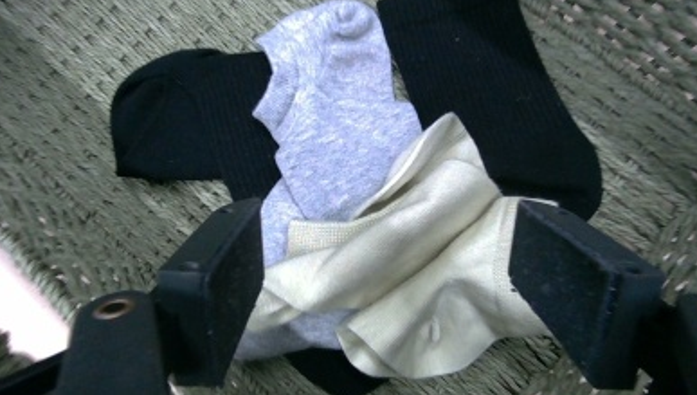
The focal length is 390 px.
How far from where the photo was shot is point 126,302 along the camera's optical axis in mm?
65

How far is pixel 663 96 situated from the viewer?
0.199m

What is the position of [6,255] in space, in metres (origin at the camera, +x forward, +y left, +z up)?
(0.150, 0.131, -0.022)

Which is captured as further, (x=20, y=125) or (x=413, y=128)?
(x=20, y=125)

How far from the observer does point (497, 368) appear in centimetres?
18.8

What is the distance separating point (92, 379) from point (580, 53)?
245 millimetres

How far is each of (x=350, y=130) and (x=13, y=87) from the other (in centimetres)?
20.6

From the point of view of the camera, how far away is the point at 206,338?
2.72 inches

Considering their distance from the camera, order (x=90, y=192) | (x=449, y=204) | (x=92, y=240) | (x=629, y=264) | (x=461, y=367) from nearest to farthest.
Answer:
(x=629, y=264), (x=449, y=204), (x=461, y=367), (x=92, y=240), (x=90, y=192)

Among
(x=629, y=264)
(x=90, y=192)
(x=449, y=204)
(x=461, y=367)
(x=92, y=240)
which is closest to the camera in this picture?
(x=629, y=264)

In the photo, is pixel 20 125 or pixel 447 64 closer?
pixel 447 64

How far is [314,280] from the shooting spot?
0.158 meters

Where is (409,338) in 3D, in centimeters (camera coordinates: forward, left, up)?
(15.7, -2.5, -5.7)

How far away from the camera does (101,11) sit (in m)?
0.236

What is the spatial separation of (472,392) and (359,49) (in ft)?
0.591

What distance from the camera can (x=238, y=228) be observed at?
0.085m

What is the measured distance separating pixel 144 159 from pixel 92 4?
0.372 ft

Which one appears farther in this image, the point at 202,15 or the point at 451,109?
the point at 202,15

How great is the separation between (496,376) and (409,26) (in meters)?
0.184

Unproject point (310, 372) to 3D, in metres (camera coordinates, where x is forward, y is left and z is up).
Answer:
(0.191, 0.018, -0.086)

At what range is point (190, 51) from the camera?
21.5 centimetres

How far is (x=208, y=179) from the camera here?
208 millimetres

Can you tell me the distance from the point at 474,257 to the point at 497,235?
0.013m
